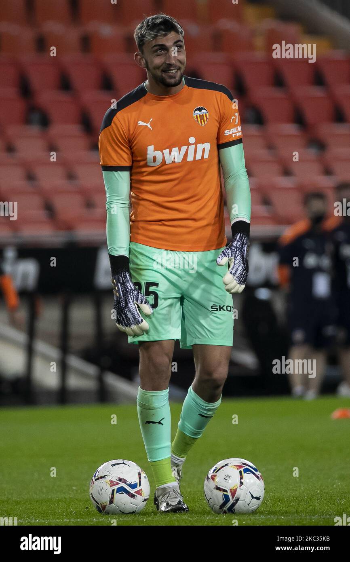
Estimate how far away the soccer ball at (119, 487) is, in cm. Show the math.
Opposite edges: (89, 487), (150, 487)
True span ~ 24.5 cm
Span in the image = 150 - 89 = 61 px
Focal length ~ 870 px
Depth = focal length * true span / span in the image = 870 * 24.5 / 61 = 349.4 cm
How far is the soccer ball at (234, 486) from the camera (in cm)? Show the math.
Opposite edges: (203, 487), (265, 487)
True span ~ 24.4 cm
Span in the image = 265 - 203 = 62 px
Depth = focal length * true span / span in the image = 870 * 24.4 / 62 = 342.4 cm
